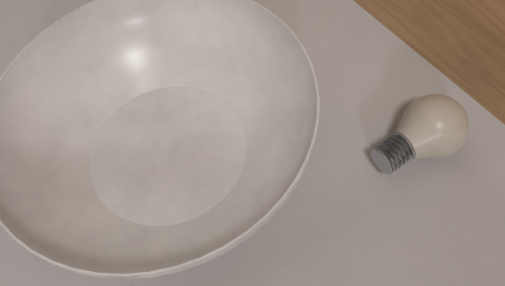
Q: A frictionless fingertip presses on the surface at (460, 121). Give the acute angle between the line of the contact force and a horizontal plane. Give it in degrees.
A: Roughly 49°
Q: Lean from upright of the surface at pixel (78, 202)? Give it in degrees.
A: Roughly 58°
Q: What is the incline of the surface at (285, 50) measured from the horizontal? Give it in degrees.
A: Roughly 63°
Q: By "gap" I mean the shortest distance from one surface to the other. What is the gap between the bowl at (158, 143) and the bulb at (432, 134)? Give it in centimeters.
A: Roughly 3.6 cm
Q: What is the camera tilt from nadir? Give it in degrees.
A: Roughly 31°
